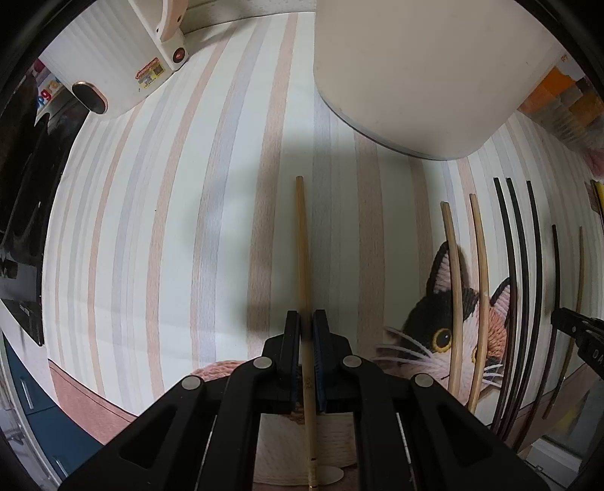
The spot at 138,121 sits 6.1 inches from the camera.
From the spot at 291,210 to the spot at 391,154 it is 3.2 inches.
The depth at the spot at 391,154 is 5.5 inches.
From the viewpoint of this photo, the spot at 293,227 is 5.3 inches away.
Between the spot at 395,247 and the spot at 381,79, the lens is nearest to the spot at 381,79.
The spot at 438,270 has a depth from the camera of 5.0 inches.
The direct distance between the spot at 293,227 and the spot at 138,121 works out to 7.6 inches.
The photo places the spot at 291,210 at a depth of 5.4 inches.
